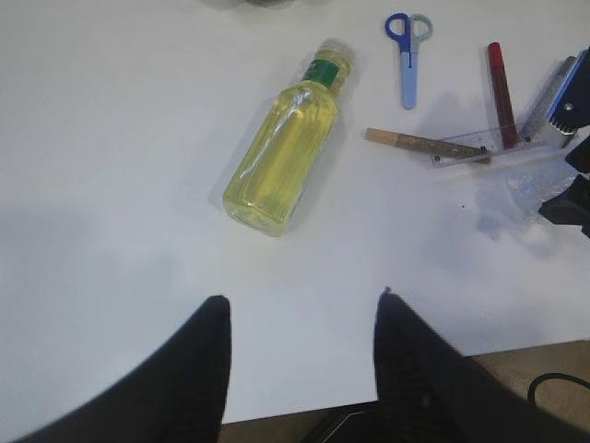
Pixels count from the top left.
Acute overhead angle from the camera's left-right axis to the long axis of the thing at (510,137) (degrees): 89
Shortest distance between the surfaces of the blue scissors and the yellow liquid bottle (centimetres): 5
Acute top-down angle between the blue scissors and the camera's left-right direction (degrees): 90
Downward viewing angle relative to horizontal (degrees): 72
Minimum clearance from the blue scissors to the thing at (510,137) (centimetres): 6
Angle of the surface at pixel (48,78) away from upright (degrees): 90
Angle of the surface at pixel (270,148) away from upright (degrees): 85
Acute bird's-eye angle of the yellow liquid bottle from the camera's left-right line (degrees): 66
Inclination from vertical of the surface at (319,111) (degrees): 73
